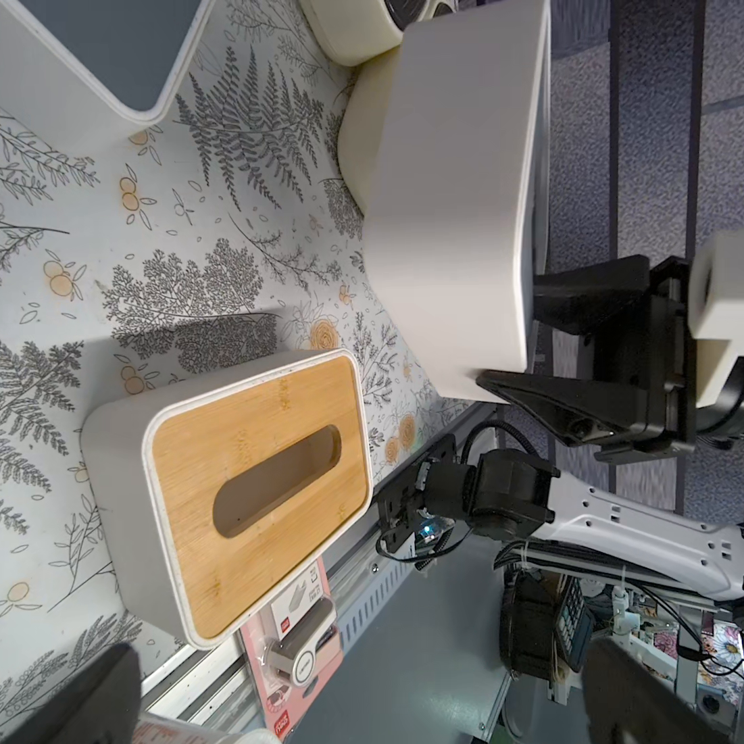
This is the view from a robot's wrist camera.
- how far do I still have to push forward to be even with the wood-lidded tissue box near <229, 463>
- 14.2 cm.
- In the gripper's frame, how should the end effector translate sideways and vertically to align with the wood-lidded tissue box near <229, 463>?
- 6.7 cm to the left / 4.9 cm down.
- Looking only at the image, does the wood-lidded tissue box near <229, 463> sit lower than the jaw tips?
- No.
